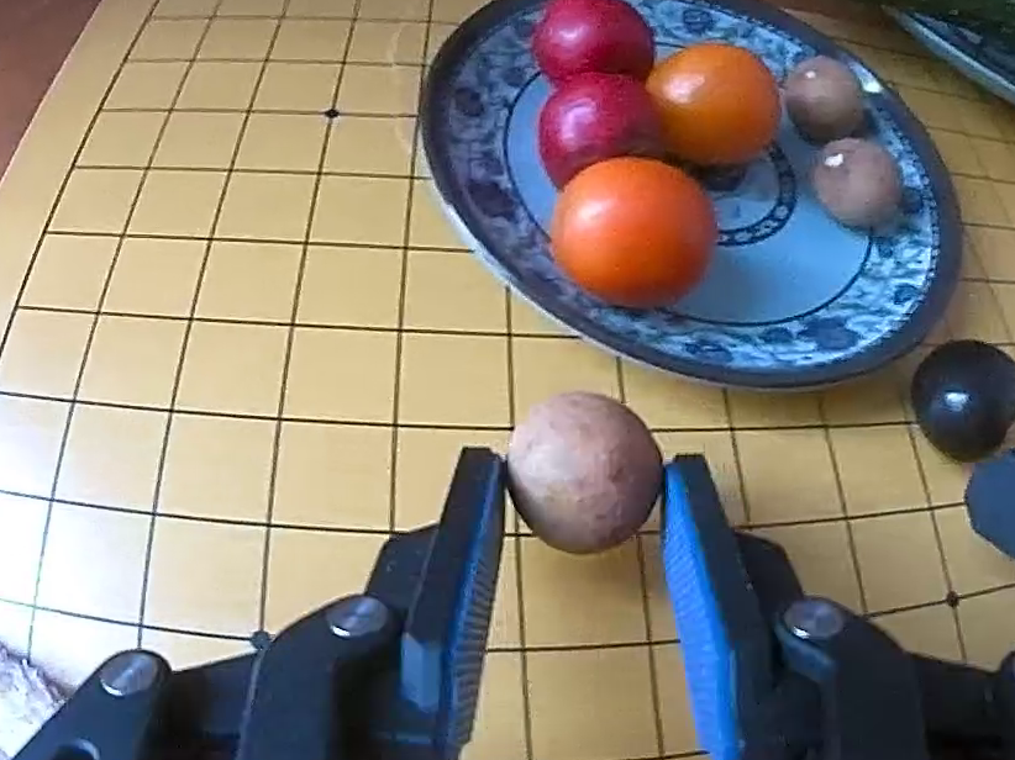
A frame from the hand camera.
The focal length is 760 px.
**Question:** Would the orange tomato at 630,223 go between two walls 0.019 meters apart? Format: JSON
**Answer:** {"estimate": false}

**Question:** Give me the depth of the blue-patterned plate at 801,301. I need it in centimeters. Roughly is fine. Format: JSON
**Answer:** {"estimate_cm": 18}

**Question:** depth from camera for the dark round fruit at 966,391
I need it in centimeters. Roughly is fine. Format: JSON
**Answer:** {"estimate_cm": 15}

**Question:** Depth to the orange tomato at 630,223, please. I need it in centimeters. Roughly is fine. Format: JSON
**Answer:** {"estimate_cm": 15}

